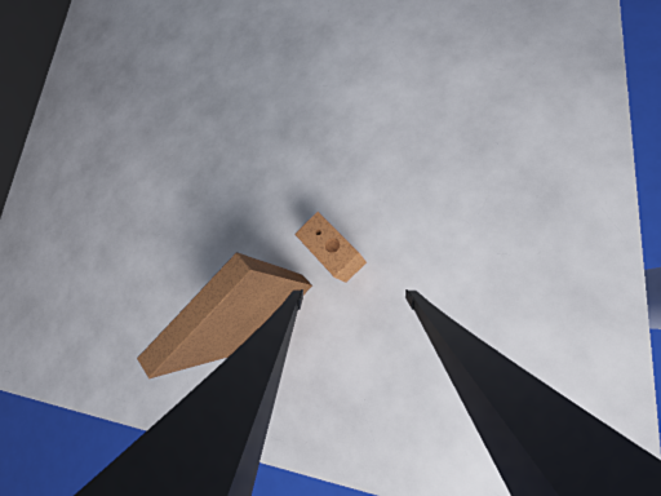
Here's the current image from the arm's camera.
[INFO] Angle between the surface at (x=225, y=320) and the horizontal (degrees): 90°
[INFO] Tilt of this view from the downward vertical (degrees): 18°
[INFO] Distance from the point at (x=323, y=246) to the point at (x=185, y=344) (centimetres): 15 cm
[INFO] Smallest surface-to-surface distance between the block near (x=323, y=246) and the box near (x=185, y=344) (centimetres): 3 cm
